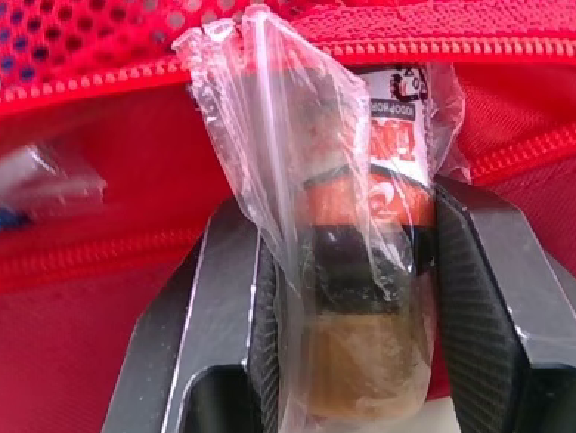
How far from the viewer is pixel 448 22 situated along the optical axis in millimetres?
94

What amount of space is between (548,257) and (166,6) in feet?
0.22

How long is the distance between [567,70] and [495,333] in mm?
49

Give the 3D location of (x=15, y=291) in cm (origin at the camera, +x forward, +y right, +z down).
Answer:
(10.6, -5.0, 1.4)

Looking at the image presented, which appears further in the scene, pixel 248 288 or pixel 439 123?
pixel 439 123

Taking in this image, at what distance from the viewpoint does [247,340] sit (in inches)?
2.48

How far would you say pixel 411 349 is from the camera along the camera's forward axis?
3.27 inches

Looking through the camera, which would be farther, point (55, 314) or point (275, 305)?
point (55, 314)

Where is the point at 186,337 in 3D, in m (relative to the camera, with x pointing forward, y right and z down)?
(0.064, -0.011, 0.013)

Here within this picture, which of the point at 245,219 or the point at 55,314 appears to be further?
the point at 55,314

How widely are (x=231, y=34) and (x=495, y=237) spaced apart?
0.04m

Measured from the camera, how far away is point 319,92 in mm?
76

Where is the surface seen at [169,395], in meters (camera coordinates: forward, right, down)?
(0.060, -0.012, 0.018)

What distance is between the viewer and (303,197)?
3.12 inches

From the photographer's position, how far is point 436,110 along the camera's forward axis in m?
0.09

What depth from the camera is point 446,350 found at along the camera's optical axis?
8.0 cm

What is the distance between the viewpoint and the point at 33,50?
0.09 m

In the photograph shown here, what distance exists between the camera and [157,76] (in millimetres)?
76

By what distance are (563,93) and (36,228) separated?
0.313ft

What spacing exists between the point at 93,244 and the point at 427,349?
2.40 inches
